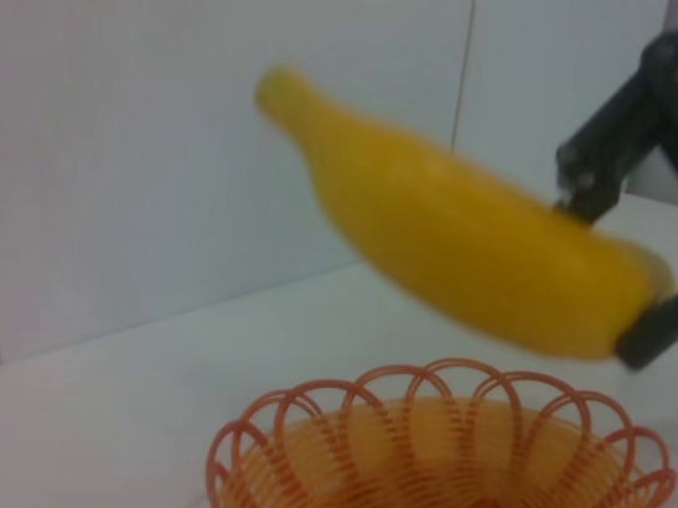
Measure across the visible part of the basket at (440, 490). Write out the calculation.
True size ≈ 16.3 cm
Edge pixels: (206, 476), (674, 476)
Size in pixels = 674 - 206 = 468 px
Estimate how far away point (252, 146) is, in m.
0.472
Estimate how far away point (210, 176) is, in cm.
45.7
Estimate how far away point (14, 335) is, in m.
0.399
